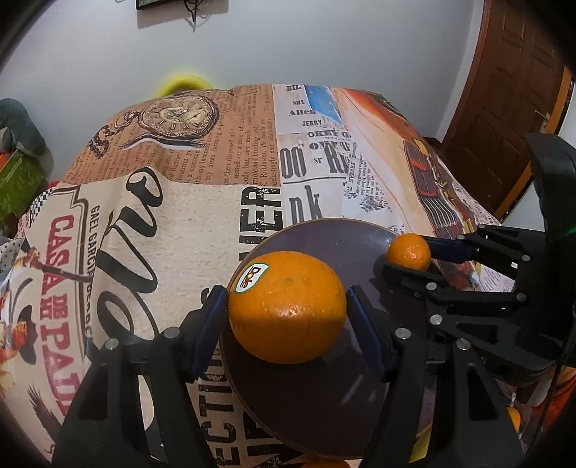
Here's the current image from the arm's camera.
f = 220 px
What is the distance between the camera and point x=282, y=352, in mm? It's 95 mm away.
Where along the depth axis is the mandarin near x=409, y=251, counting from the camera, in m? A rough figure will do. 0.14 m.
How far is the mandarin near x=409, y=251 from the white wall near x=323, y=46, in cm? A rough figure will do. Around 121 cm.
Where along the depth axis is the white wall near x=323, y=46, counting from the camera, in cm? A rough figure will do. That's 85 cm.
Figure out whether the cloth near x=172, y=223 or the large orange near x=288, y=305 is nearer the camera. The large orange is closer.
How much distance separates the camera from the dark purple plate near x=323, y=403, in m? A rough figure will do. That's 0.11 m.
